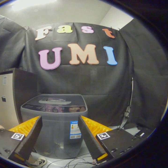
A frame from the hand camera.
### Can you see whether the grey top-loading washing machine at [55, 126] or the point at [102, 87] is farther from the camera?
point at [102, 87]

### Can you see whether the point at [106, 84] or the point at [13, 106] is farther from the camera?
point at [106, 84]

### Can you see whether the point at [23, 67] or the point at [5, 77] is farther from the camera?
point at [23, 67]

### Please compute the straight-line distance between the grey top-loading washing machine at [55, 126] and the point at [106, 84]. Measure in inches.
27.8

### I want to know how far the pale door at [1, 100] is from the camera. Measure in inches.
9.5

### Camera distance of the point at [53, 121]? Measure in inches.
11.8

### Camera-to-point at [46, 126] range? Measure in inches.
11.5

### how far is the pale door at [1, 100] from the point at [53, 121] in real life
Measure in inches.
13.9

